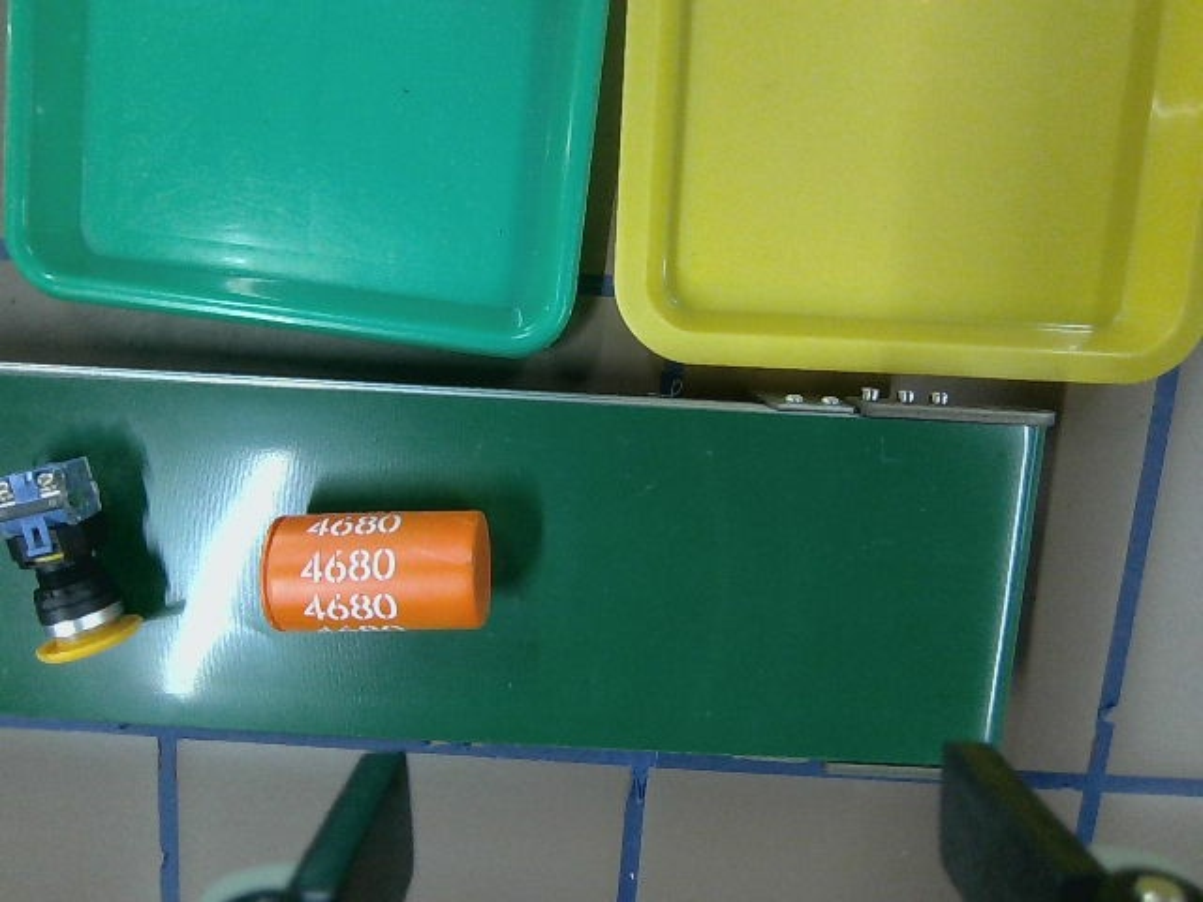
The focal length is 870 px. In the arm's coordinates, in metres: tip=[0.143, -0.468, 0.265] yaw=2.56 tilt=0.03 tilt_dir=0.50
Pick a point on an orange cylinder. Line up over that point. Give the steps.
Orange cylinder: pixel (390, 568)
Where the gripper would land: (642, 536)
Gap right in the image ≈ -0.097 m
Gap up in the image ≈ -0.004 m
Image right, in the arm's axes = (cos(yaw), sin(yaw)) = (cos(2.56), sin(2.56)) = (-0.836, 0.549)
Image up, in the arm's axes = (-sin(yaw), cos(yaw)) = (-0.549, -0.836)
Move = gap right × image right + gap up × image up = -0.097 × (-0.836, 0.549) + (-0.004) × (-0.549, -0.836) = (0.083, -0.050) m
Target = tip + move = (0.143, -0.468) + (0.083, -0.050) = (0.226, -0.518) m
Distance to move = √(0.083² + (-0.050)²) = 0.097 m
Lined up to begin with (within 0.02 m)? 0.097 ≥ 0.02, so no
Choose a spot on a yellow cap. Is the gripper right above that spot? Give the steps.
Yellow cap: pixel (98, 639)
Where the gripper would land: (642, 536)
Gap right in the image ≈ -0.222 m
Gap up in the image ≈ -0.036 m
Image right, in the arm's axes = (cos(yaw), sin(yaw)) = (cos(2.56), sin(2.56)) = (-0.836, 0.549)
Image up, in the arm's axes = (-sin(yaw), cos(yaw)) = (-0.549, -0.836)
Move = gap right × image right + gap up × image up = -0.222 × (-0.836, 0.549) + (-0.036) × (-0.549, -0.836) = (0.205, -0.092) m
Target = tip + move = (0.143, -0.468) + (0.205, -0.092) = (0.348, -0.560) m
Distance to move = √(0.205² + (-0.092)²) = 0.225 m
Lined up (within 0.02 m)? 0.225 ≥ 0.02, so no
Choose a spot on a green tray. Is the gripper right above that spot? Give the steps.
Green tray: pixel (352, 168)
Where the gripper would land: (642, 536)
Gap right in the image ≈ -0.128 m
Gap up in the image ≈ 0.162 m
Image right, in the arm's axes = (cos(yaw), sin(yaw)) = (cos(2.56), sin(2.56)) = (-0.836, 0.549)
Image up, in the arm's axes = (-sin(yaw), cos(yaw)) = (-0.549, -0.836)
Move = gap right × image right + gap up × image up = -0.128 × (-0.836, 0.549) + 0.162 × (-0.549, -0.836) = (0.018, -0.206) m
Target = tip + move = (0.143, -0.468) + (0.018, -0.206) = (0.161, -0.674) m
Distance to move = √(0.018² + (-0.206)²) = 0.207 m
Lined up (within 0.02 m)? 0.207 ≥ 0.02, so no
